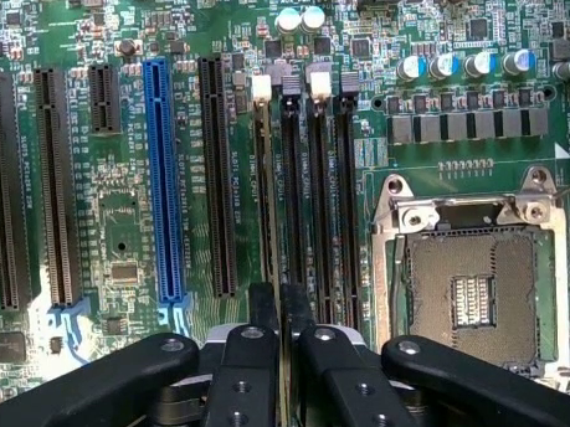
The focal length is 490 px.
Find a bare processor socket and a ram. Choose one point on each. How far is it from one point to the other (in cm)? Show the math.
Bare processor socket: at (470, 287), depth ≈ 19.1 cm
Ram: at (275, 217), depth ≈ 19.0 cm
Difference in the image plane ≈ 8.2 cm
Depth difference = 19.1 − 19.0 = 0.1 cm
Straight-line distance = √(difference in the image plane² + depth difference²) = √(8.2² + 0.1²) = 8.2 cm
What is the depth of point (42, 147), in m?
0.187
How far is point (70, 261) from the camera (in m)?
0.189
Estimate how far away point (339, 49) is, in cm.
18.9
